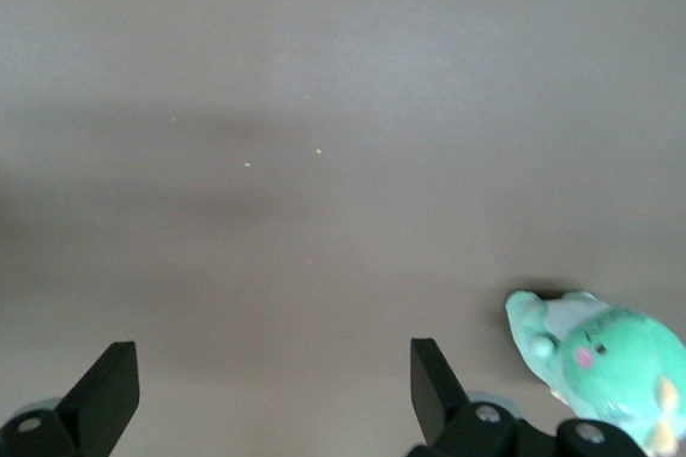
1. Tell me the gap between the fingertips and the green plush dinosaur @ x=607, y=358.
approximately 14.6 inches
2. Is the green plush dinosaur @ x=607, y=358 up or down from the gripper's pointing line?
down
